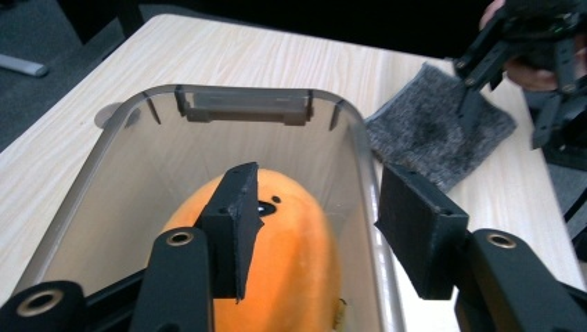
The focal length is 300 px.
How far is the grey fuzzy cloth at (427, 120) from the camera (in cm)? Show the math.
Real size ≈ 12.3 cm
Endpoints: (400, 93), (474, 167)
Size in pixels = √((474 − 400)² + (167 − 93)²) = 105 px
Distance = focal length × real size ÷ size in pixels = 300 × 12.3 ÷ 105 = 35.1 cm
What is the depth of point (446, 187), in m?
0.303
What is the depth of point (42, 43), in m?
1.605
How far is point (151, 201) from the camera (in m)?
0.235
